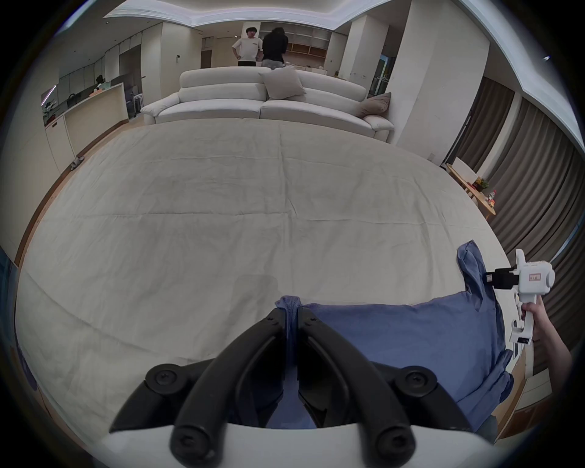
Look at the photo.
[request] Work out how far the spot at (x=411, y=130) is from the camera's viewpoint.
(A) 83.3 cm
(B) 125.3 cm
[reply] (B) 125.3 cm
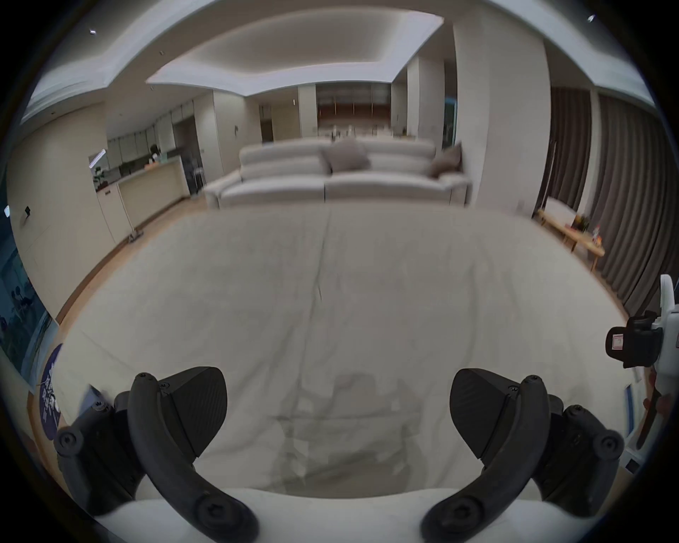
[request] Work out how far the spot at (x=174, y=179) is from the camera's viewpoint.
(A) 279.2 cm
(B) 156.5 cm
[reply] (A) 279.2 cm
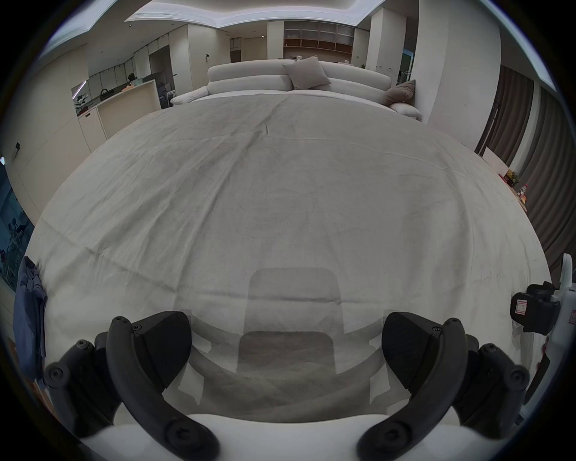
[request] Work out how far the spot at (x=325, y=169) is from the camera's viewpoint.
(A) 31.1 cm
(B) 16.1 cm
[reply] (B) 16.1 cm
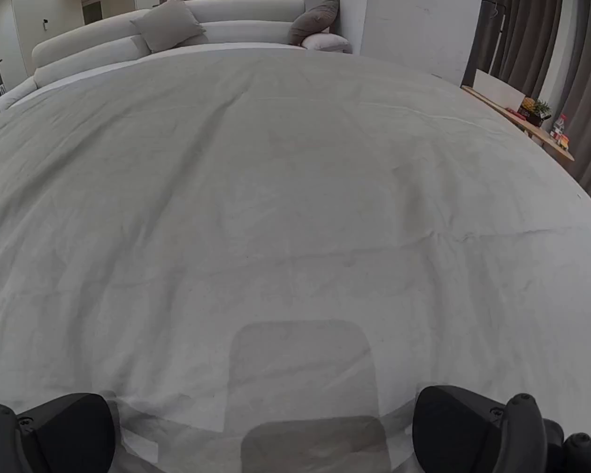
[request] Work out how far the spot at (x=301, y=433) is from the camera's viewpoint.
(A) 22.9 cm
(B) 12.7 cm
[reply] (B) 12.7 cm
